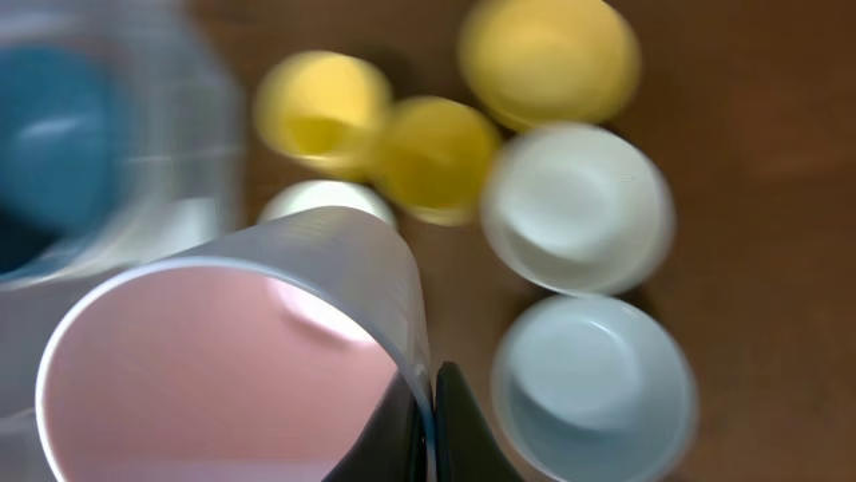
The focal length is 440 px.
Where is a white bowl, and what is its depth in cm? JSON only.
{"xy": [593, 386], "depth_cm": 31.3}
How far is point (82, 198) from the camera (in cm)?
35.2
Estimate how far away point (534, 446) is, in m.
0.279
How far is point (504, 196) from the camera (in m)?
0.338
